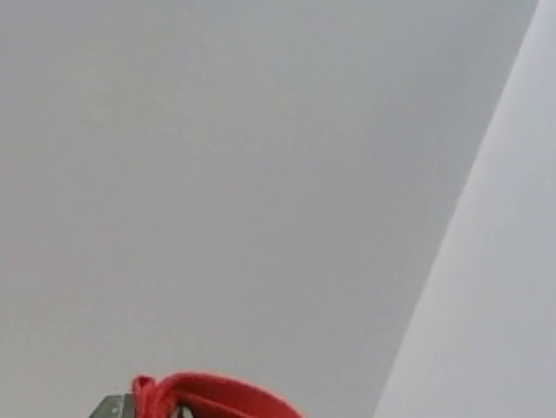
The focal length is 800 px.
Say the depth of point (312, 88). (in millimeters)
It's 874 mm away.

How far away does point (43, 382) sit from the point where this was shot? (in millimeters)
Depth: 809 mm.

Pick the farther one: point (249, 145) or point (33, 158).
Farther: point (249, 145)

please estimate depth for point (243, 339)
(in millimeters)
961 mm from the camera.

What's the camera's distance to point (428, 198)? (in millimeters)
I'd estimate 1060 mm.

Distance, point (43, 382) to point (337, 31)? (in millimeters)
Looks like 472 mm.

is the camera less than 600 mm away from point (337, 31)
Answer yes or no.
no

